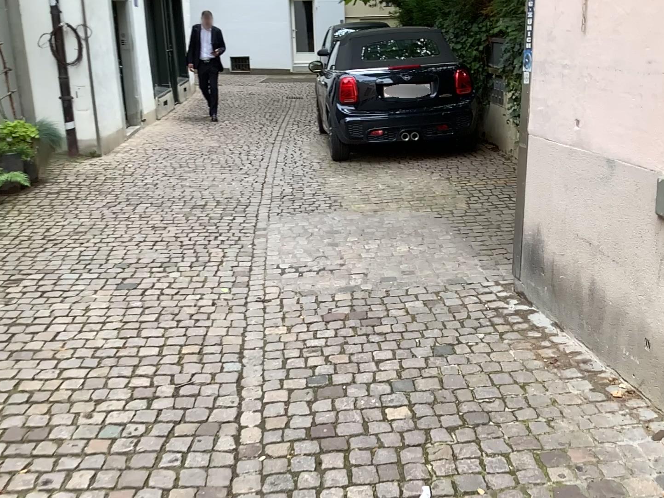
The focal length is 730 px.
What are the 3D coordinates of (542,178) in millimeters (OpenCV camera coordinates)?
(1046, -347, 3610)

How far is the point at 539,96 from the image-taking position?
3.58 meters

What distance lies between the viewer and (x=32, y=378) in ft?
10.6

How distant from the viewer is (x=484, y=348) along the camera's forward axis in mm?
3401

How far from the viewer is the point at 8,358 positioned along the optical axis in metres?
3.44

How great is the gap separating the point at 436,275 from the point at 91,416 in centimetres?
223

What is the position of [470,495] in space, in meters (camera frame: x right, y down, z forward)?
(0.44, 0.79, 2.36)

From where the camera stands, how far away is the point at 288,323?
379 centimetres

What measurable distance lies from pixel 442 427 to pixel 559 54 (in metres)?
1.75

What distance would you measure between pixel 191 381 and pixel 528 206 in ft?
6.36

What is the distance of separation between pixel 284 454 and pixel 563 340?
149 cm

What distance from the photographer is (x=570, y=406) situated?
2.84 m

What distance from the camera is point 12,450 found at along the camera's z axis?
8.82 ft

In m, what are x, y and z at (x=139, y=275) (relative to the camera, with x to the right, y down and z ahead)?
(-1.19, 0.16, 4.58)

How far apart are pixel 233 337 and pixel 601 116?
199cm

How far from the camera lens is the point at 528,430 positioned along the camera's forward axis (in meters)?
2.70

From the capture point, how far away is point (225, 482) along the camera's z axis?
8.18ft

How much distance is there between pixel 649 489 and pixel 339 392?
1.24 metres
